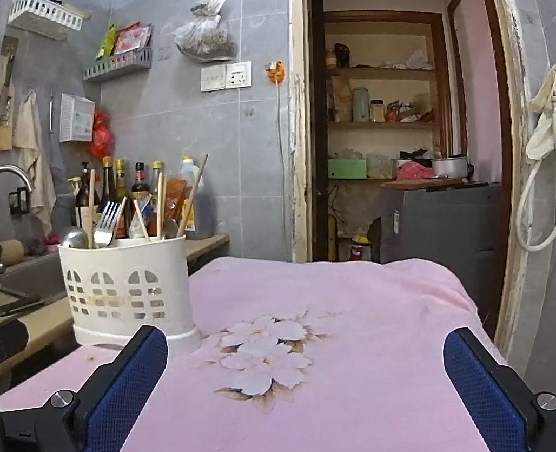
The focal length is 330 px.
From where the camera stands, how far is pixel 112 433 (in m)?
0.067

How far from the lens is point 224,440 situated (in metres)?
0.215

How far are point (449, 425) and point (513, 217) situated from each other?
0.933 meters

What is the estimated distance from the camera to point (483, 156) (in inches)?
59.38

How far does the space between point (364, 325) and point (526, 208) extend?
30.17 inches

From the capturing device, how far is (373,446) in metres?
0.198

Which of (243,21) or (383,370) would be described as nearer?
(383,370)

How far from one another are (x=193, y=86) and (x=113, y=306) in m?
0.868

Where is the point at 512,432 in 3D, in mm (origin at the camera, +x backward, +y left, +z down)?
(-54, -57, 51)

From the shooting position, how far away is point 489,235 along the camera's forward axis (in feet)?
3.967

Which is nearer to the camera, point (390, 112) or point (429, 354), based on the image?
point (429, 354)

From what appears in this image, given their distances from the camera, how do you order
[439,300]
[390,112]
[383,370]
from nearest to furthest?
[383,370]
[439,300]
[390,112]

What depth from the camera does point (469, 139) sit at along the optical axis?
1714 mm

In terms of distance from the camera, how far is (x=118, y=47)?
0.958 m

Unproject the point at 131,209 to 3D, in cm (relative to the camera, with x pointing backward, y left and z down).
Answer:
(-103.1, 48.7, -5.7)

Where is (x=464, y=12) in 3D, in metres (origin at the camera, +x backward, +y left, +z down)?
(-1.419, -1.062, -1.261)

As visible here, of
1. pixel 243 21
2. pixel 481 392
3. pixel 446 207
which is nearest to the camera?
pixel 481 392

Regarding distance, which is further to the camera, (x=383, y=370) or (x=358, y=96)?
(x=358, y=96)

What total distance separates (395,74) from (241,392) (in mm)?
2283

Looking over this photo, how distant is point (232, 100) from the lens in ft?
3.237

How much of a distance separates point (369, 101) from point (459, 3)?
0.945 m

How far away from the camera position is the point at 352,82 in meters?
2.148

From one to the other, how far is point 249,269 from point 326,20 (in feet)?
6.765
